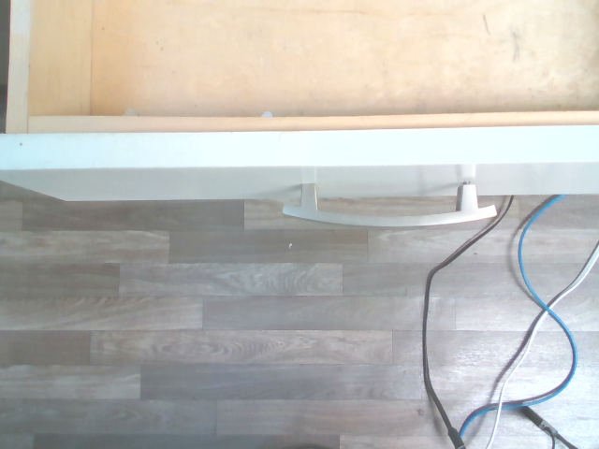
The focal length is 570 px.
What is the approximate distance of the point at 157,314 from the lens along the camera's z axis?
1.129 meters

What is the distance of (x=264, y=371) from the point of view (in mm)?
1113

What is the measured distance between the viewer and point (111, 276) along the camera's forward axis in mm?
1139

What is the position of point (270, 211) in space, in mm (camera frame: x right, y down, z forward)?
(-62, -16, 1142)

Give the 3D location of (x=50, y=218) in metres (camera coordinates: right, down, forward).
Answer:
(-0.506, -0.003, 1.154)

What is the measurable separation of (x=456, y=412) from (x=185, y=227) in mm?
640

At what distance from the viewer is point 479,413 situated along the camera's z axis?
1099 mm

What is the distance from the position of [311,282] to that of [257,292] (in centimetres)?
10.8

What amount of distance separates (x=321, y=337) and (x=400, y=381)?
0.568 ft

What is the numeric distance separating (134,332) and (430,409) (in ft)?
1.960

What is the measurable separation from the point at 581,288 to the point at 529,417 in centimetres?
26.8

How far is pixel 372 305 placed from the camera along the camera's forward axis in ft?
3.671

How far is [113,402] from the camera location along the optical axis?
1.119m

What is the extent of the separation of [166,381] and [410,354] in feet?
1.575

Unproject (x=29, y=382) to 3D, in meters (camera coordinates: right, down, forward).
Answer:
(-0.535, 0.320, 1.129)

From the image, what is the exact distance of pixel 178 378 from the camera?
44.02 inches

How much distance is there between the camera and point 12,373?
1.132 m

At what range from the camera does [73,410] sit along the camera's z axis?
112.2cm
